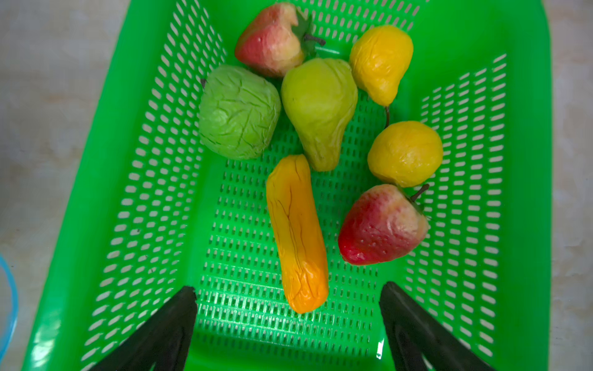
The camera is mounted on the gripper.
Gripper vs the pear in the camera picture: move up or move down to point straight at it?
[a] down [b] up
[b]
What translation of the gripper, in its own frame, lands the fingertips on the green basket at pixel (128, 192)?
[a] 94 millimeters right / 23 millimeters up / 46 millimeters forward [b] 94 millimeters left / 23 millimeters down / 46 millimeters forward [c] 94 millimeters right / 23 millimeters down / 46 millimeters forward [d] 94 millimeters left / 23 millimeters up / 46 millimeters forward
[d]
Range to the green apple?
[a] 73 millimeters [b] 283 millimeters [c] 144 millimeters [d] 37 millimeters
[c]
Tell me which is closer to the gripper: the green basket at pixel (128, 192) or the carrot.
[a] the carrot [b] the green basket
[a]
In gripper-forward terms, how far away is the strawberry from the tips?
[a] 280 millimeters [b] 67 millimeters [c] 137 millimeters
[b]
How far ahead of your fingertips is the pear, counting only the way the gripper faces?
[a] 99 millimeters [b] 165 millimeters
[a]
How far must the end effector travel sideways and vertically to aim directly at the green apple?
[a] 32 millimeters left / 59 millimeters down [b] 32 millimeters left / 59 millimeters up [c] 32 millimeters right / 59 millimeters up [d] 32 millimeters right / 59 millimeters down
[b]
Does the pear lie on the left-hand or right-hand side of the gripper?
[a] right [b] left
[a]
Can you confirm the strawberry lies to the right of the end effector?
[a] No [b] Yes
[b]
